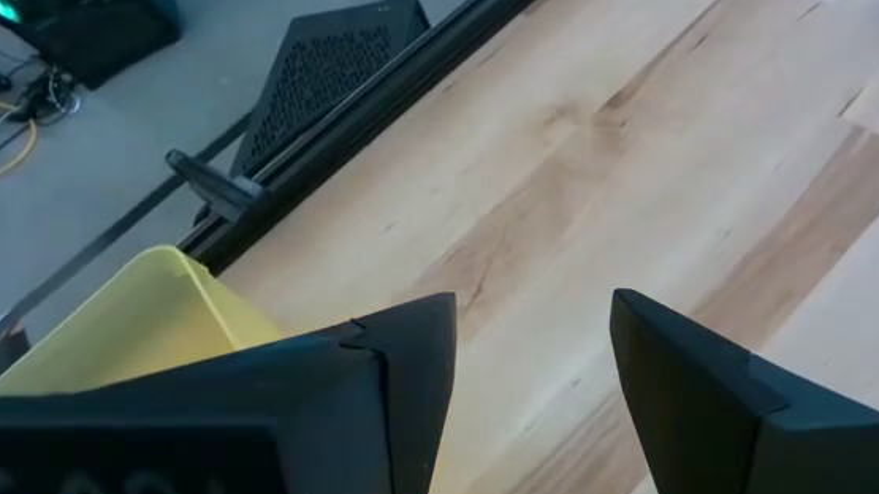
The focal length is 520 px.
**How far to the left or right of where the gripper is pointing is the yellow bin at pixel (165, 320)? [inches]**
left by 6.7 in

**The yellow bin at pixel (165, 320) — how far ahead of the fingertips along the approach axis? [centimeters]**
12.5 cm

